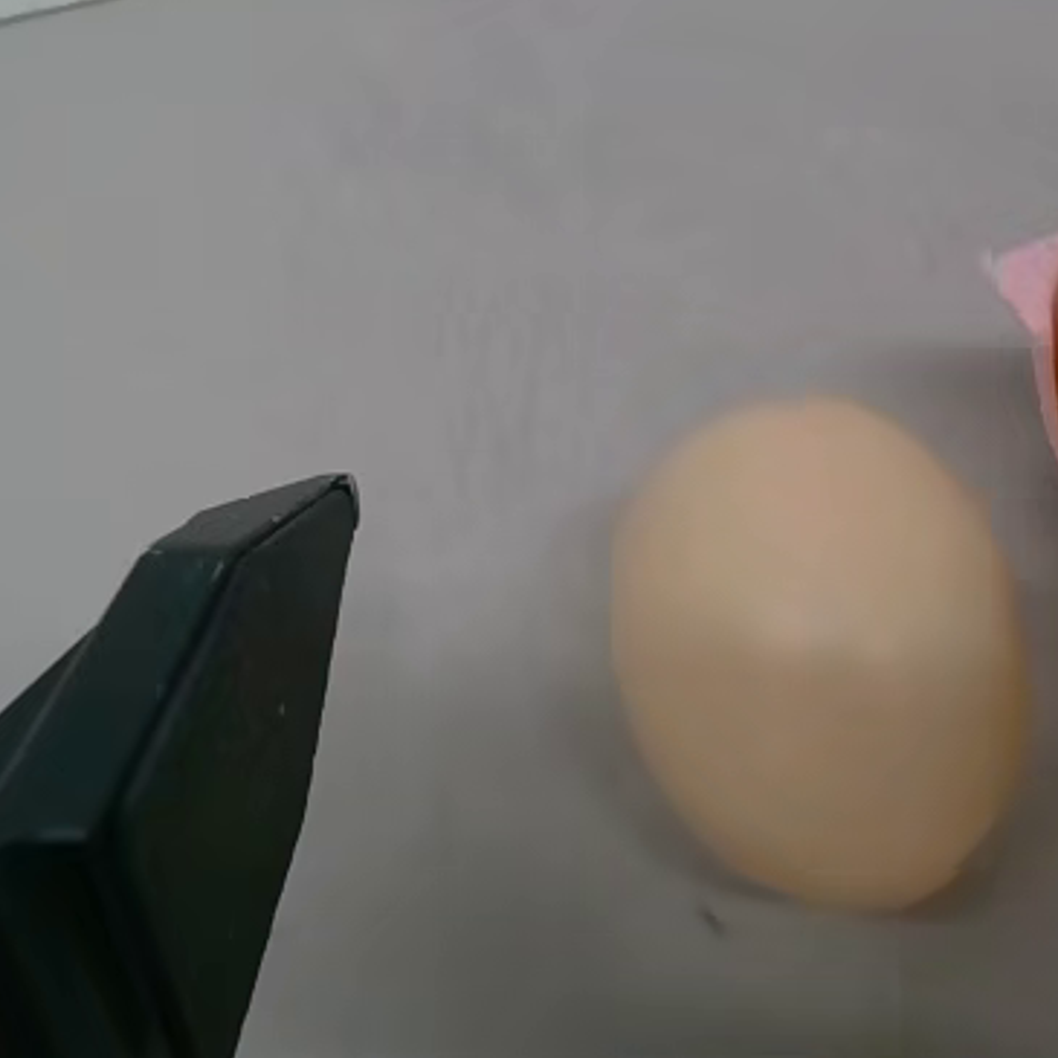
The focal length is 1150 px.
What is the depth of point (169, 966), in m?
0.063
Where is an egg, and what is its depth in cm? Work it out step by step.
Position in the image: (818, 647)
Endpoints: (775, 404), (859, 907)
Span in pixels = √((859 - 775)² + (907 - 404)²) = 510 px
Actual span ≈ 4.5 cm
Distance from the camera = focal length · actual span / span in pixels = 1150 · 4.5 / 510 = 10.1 cm
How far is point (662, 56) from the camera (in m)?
0.179
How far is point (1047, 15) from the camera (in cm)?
18.6
